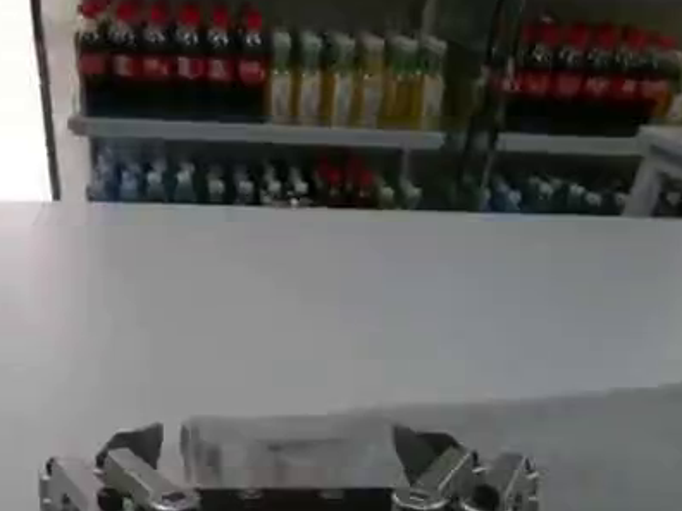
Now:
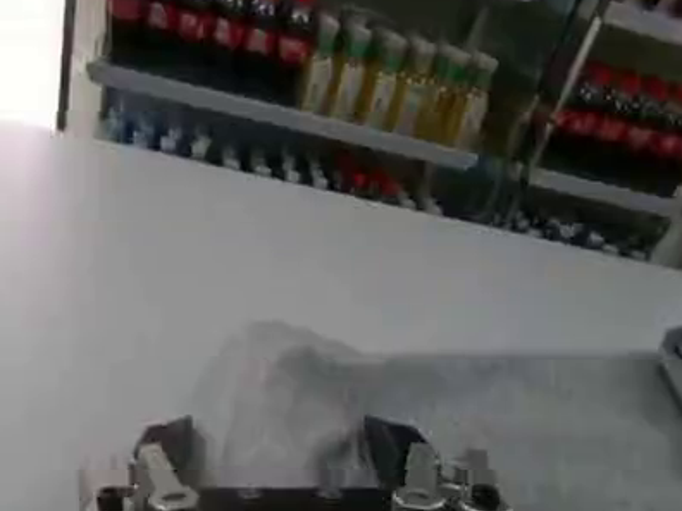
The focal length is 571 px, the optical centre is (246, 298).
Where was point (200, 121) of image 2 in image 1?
[181, 151]
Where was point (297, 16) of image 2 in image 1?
[250, 40]
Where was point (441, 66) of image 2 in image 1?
[393, 58]
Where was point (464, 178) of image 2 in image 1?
[437, 155]
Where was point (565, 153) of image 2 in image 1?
[529, 116]
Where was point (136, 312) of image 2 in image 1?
[104, 340]
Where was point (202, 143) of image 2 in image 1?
[186, 171]
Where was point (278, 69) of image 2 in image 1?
[242, 91]
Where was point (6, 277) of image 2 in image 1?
[3, 332]
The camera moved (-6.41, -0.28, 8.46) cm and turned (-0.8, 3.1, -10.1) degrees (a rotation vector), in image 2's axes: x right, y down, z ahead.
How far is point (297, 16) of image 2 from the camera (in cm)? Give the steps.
In image 1: (250, 40)
Lens distortion: small
Corrected for the turn = (250, 40) rotated by (0.8, -3.1, 10.1) degrees = (265, 33)
Parallax in x = 265 − 297 = -32 px
Pixels from centre = 265 − 246 = 19 px
Depth = (focal length × move right − pixels from centre × move ahead) ÷ parallax = (571 × (-6.41) − 19 × 8.46) ÷ (-32) = (-3660.11 − 160.74) ÷ (-32) = -3820.85 ÷ (-32) = 119.4 cm
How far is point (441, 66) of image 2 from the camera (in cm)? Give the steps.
In image 1: (393, 58)
Lens distortion: small
Corrected for the turn = (393, 58) rotated by (0.8, -3.1, 10.1) degrees = (401, 79)
Parallax in x = 401 − 441 = -40 px
Pixels from centre = 401 − 246 = 155 px
Depth = (focal length × move right − pixels from centre × move ahead) ÷ parallax = (571 × (-6.41) − 155 × 8.46) ÷ (-40) = (-3660.11 − 1311.3) ÷ (-40) = -4971.41 ÷ (-40) = 124.3 cm
